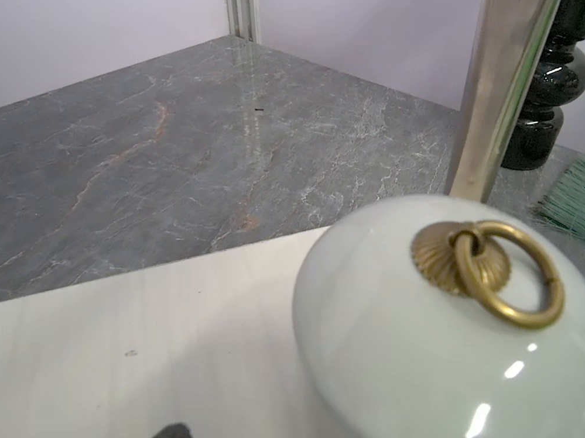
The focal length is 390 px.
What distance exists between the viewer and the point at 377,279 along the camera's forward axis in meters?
0.08

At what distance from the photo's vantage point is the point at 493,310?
70mm

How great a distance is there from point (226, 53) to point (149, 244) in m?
0.37

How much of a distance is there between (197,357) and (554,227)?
1.012 feet

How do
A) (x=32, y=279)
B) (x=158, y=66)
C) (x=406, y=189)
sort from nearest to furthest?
1. (x=32, y=279)
2. (x=406, y=189)
3. (x=158, y=66)

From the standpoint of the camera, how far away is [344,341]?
0.255 ft

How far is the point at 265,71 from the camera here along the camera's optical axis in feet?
1.81

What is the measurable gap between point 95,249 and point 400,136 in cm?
30.1

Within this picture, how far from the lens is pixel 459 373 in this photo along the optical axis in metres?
0.07

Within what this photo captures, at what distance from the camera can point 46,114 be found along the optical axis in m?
0.45

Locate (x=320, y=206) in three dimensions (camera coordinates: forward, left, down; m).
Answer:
(0.340, -0.027, -0.010)

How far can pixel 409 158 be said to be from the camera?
0.40 meters

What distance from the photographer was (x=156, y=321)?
0.597 ft

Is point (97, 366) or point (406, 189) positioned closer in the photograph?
point (97, 366)

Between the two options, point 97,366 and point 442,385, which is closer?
point 442,385

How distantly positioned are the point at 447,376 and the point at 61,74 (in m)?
0.56

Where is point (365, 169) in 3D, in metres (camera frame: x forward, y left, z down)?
(0.380, -0.074, -0.045)

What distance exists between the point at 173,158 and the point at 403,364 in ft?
1.16

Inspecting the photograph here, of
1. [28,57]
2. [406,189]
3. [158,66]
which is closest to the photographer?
[406,189]

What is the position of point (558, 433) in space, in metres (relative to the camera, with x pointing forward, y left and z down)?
(0.063, -0.048, 0.037)

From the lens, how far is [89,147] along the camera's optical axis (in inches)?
15.97

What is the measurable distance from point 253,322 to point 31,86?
445 mm

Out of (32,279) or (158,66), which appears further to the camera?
(158,66)
